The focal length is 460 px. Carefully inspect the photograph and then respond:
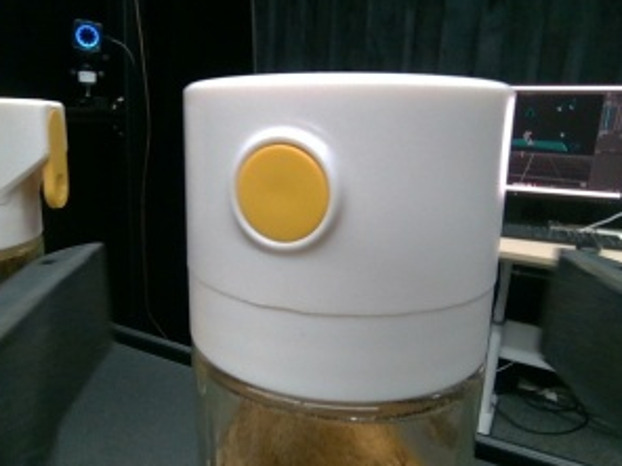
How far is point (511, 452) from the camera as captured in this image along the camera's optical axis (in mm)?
162

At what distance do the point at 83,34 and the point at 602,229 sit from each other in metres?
1.616

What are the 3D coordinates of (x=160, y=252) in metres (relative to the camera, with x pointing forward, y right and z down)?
(1.404, -0.471, 0.062)

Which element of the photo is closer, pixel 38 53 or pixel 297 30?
pixel 38 53

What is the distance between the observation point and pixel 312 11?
6.353 ft

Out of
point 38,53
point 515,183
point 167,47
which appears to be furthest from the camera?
point 515,183

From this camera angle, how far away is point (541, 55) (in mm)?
1586

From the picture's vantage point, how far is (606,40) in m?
1.480

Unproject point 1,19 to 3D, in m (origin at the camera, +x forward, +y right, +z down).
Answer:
(0.926, -0.665, -0.458)

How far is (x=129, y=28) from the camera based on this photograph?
1.186m

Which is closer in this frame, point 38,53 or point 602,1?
point 38,53

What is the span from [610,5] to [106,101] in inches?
60.50

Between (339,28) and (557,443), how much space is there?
1751 millimetres

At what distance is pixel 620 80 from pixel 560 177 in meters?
0.346

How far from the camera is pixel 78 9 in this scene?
3.555ft

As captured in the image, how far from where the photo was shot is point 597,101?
1432 millimetres

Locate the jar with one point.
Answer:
(347, 261)

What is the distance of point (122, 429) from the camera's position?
16.5 centimetres
